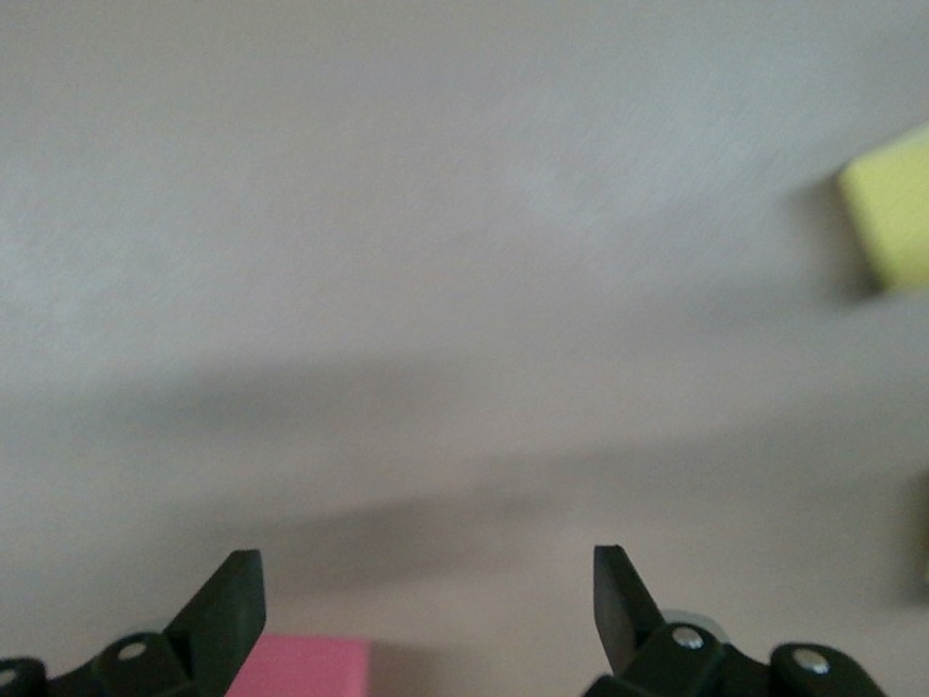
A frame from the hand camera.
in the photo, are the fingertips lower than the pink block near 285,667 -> No.
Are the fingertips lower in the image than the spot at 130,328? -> Yes.
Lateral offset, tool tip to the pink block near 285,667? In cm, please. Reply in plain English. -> To line the gripper up with the pink block near 285,667, it needs to move 7.2 centimeters to the left.
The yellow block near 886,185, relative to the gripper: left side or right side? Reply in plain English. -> Compared with the jaws, the yellow block near 886,185 is off to the right.
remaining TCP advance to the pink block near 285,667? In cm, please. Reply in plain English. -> In the pointing direction, the distance still to close between the jaws and the pink block near 285,667 is 8.2 centimeters.
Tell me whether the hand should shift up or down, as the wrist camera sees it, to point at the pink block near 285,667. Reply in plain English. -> Seen from the hand camera, aiming at the pink block near 285,667 calls for a shift down.
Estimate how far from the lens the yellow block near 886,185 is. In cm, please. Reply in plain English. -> The distance from the camera to the yellow block near 886,185 is 23.7 centimeters.
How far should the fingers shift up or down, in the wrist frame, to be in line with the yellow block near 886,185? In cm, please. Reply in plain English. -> In the gripper's frame, the yellow block near 886,185 sits relative to its pointing line, up or down, at 12.1 centimeters up.
